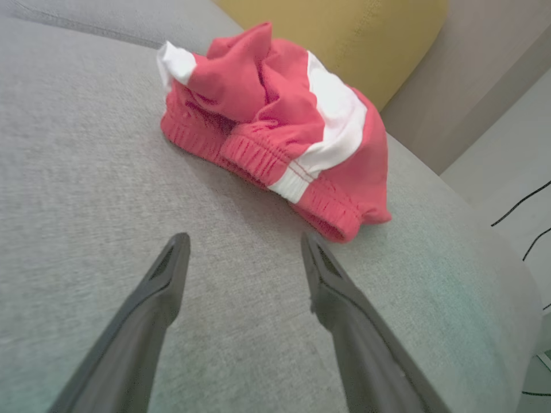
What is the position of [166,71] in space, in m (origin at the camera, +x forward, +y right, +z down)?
(0.152, -0.060, -0.075)

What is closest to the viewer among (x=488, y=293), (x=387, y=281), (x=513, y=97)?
(x=387, y=281)

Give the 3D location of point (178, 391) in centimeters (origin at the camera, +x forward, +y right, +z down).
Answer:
(8.9, -3.3, 6.4)

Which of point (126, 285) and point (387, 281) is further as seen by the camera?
point (387, 281)

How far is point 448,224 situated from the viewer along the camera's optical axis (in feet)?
1.143

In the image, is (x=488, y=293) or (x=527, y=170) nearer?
(x=488, y=293)

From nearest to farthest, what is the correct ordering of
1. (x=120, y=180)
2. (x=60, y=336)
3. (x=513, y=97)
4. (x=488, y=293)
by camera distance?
(x=60, y=336)
(x=120, y=180)
(x=488, y=293)
(x=513, y=97)

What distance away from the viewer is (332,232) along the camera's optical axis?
18.1cm

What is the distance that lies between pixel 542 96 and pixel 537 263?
0.454m

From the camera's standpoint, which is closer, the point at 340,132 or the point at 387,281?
the point at 340,132

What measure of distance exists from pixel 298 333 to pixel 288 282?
0.026 m

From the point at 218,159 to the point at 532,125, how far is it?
97.9 cm

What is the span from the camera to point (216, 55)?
16.0 centimetres

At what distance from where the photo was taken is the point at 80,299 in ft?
0.294

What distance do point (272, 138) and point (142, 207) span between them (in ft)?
0.236

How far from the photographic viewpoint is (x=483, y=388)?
17.8 centimetres

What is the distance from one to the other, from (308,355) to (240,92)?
133mm

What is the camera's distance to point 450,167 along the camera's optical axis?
0.952 m

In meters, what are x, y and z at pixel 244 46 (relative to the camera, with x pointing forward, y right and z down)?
(0.154, -0.017, -0.087)

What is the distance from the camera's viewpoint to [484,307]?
25.4cm

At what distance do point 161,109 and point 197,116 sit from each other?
5.6cm

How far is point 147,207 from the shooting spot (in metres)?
0.130

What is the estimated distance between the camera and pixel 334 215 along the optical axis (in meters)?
0.164
